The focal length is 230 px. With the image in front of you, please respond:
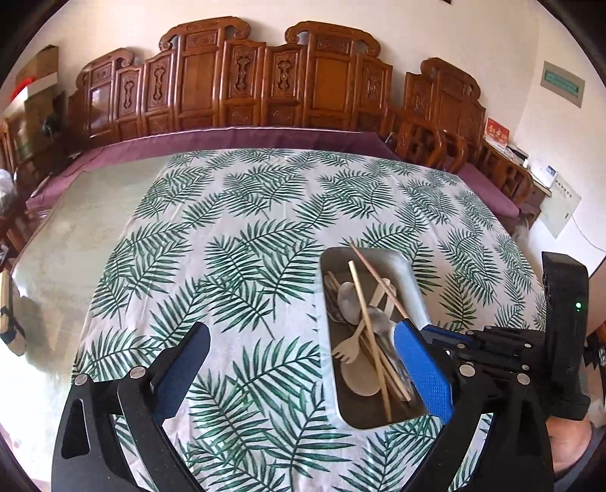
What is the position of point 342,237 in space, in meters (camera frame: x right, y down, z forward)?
(0.066, -0.033, 0.380)

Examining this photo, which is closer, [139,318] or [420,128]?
[139,318]

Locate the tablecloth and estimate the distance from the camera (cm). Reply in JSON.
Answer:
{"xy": [246, 235], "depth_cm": 36.0}

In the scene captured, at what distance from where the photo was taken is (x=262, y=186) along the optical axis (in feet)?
1.502

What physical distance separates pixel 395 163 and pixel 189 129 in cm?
107.1

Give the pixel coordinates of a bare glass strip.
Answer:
[76,235]

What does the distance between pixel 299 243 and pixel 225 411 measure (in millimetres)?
258

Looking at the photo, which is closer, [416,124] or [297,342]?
[297,342]

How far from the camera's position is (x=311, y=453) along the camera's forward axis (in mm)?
170

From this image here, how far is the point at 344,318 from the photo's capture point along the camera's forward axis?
253mm

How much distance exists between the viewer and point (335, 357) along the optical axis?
8.50 inches

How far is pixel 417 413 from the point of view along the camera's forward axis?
0.188 m

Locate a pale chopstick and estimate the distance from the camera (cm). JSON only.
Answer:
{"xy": [365, 314], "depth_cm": 24.8}

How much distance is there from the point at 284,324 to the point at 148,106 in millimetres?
1408

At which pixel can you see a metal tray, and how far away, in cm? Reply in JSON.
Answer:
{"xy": [409, 273], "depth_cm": 27.8}

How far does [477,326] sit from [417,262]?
0.155 meters

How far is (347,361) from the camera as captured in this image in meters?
0.215

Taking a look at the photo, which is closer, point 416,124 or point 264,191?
point 264,191

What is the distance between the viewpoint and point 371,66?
0.913m

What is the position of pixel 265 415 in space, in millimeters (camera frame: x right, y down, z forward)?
(-37, 160, 195)

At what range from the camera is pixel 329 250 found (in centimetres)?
28.2
